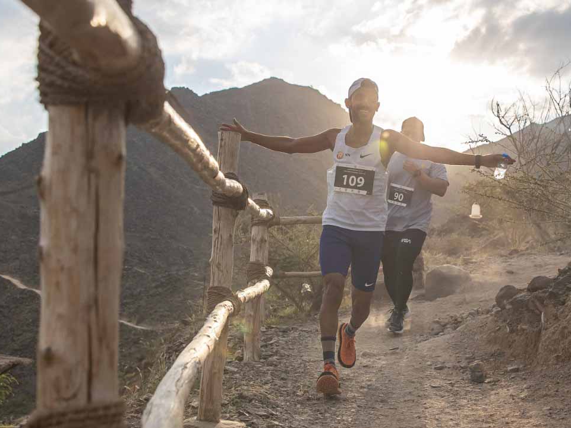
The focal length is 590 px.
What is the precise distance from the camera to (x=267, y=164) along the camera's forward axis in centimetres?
5348

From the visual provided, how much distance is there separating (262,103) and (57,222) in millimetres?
67869

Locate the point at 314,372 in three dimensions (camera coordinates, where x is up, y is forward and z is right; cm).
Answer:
(-132, 491, 24)

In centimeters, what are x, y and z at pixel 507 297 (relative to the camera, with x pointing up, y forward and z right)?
(-79, 549, 210)

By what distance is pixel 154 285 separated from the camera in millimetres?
29910

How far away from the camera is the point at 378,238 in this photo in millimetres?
4154

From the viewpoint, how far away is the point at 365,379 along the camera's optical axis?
4641 mm

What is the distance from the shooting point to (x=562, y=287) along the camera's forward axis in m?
4.65

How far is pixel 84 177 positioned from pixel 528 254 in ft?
40.9

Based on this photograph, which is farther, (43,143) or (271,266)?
(43,143)

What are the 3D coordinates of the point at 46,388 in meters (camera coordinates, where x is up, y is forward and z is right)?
(-0.31, 1.08, -0.42)

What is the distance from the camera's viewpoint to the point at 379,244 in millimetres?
4173

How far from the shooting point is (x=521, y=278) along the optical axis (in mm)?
8621

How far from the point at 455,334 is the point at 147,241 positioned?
33.4 meters

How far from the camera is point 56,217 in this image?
108cm

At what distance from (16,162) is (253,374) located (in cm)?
4610

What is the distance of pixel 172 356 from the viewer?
698 centimetres

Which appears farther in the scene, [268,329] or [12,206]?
[12,206]

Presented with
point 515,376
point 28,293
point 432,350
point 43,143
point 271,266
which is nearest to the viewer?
point 515,376

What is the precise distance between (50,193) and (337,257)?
3.04m

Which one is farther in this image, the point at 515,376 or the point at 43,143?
the point at 43,143

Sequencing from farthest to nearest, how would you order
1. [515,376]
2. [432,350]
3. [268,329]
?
1. [268,329]
2. [432,350]
3. [515,376]

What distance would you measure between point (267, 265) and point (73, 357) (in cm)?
413
